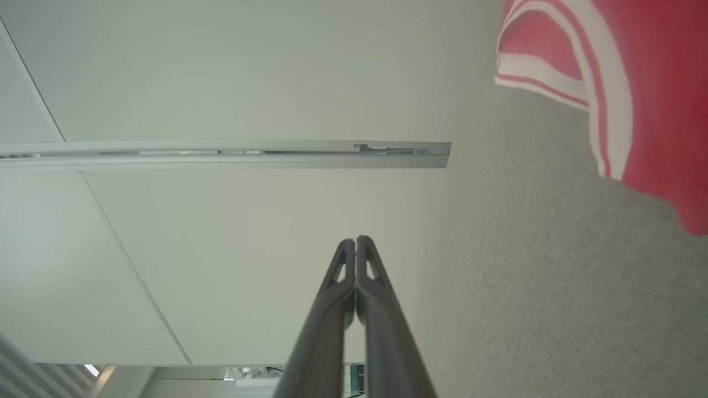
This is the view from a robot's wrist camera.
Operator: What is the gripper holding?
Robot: Nothing; it looks empty.
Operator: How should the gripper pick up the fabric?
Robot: Pinch a raised fold and lift gently.
Operator: In this image, which is closer: the surface at column 451, row 222 or the red cloth at column 652, row 83?
Robot: The closer one is the red cloth at column 652, row 83.
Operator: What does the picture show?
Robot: A closed gripper points toward a plain grey surface beside pale panels, with a red cloth with white stripes at the upper right.
